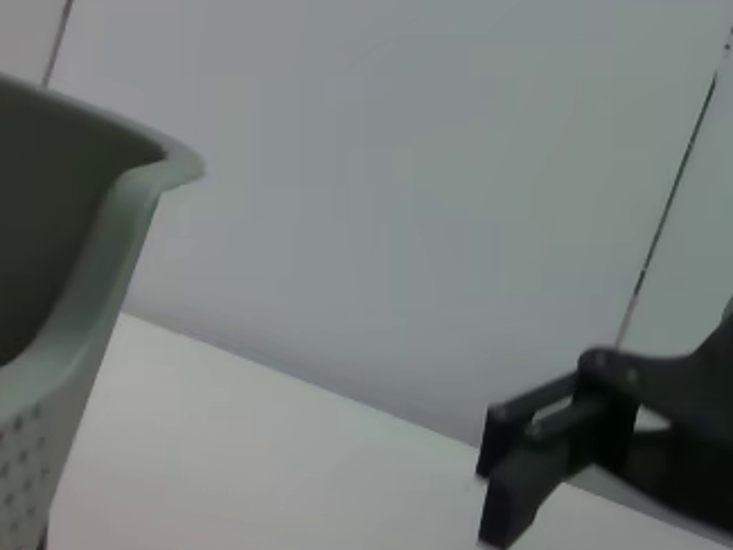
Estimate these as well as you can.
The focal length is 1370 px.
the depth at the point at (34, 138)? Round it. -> 36 cm, roughly.
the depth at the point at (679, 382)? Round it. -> 39 cm, roughly.
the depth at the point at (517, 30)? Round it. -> 79 cm, roughly.
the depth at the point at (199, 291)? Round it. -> 85 cm, roughly.
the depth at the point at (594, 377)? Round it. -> 40 cm, roughly.
